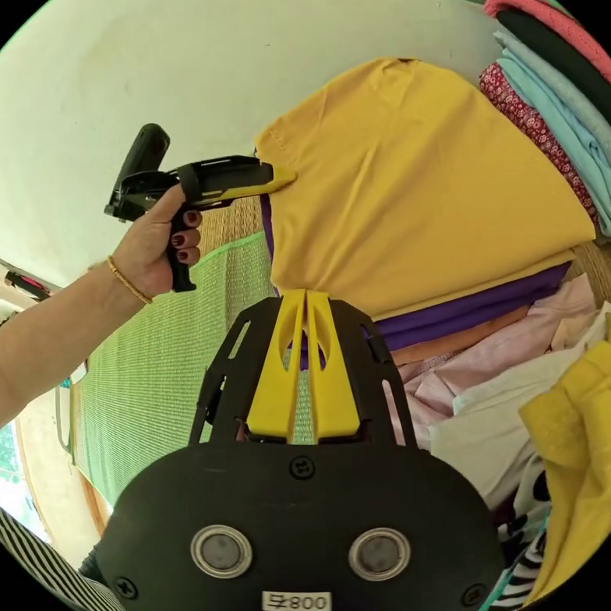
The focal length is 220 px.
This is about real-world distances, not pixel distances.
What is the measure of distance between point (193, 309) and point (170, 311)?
6.6 centimetres

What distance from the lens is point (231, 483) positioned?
0.134 feet

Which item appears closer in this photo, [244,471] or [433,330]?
[244,471]

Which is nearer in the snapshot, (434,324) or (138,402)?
(434,324)

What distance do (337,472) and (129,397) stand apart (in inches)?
18.90

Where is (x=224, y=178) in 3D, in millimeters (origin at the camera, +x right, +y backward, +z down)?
(-67, -155, -103)

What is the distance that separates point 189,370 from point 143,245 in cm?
19.9

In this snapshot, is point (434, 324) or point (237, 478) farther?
point (434, 324)

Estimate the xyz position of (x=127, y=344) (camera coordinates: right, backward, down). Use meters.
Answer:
(-0.385, -0.379, 0.088)

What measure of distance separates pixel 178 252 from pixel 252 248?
5.42 inches

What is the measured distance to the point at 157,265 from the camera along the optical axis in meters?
0.161

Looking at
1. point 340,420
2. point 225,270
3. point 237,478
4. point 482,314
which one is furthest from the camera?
point 225,270

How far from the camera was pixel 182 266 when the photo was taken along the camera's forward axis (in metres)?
0.179

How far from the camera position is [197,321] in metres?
0.301

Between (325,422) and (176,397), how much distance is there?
30.8 cm

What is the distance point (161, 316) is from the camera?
345mm

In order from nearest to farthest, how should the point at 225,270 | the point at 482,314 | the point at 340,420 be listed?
the point at 340,420
the point at 482,314
the point at 225,270

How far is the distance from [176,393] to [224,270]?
7.78 inches

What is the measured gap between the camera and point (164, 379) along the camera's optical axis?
29.8 cm

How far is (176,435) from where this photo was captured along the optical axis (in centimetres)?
25.7

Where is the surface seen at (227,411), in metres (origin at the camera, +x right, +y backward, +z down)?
(-0.024, -0.063, 0.033)

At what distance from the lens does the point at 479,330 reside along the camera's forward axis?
138 millimetres

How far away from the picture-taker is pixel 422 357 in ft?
0.523
